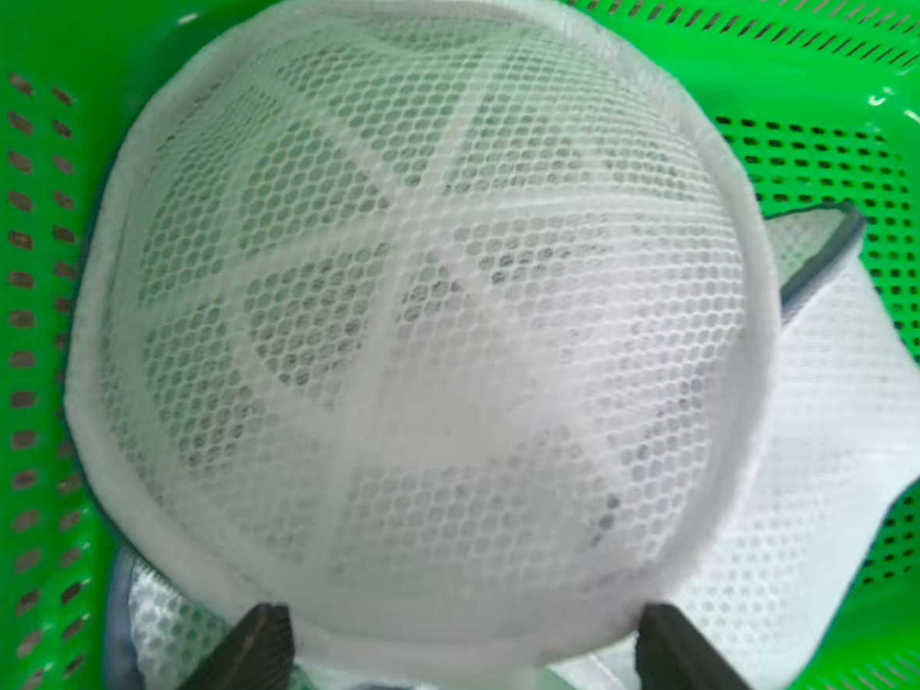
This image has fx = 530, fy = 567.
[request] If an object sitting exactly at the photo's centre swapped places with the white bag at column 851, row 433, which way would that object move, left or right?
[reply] Right.
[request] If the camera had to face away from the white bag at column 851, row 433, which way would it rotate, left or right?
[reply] Left.
